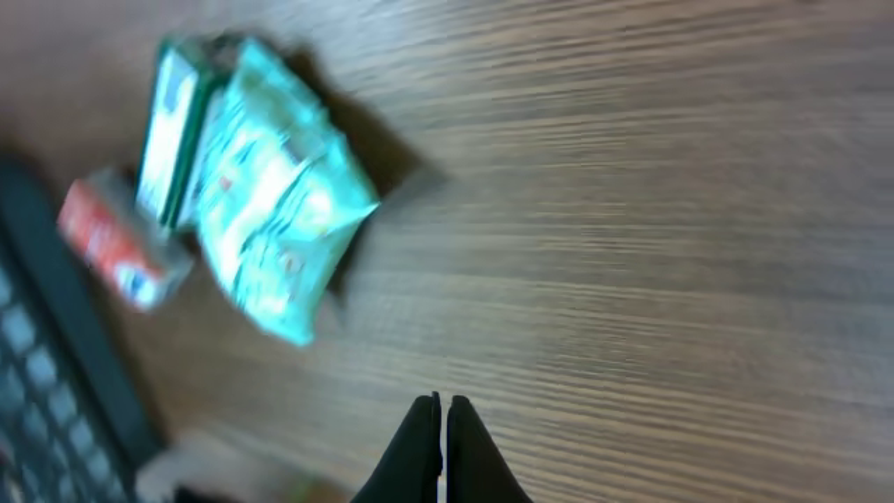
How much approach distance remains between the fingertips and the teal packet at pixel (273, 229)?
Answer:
I'd say 105 mm.
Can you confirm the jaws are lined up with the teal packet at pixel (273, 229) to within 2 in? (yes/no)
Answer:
No
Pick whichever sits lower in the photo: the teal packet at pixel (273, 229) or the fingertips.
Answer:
In the photo, the fingertips appear lower than the teal packet at pixel (273, 229).
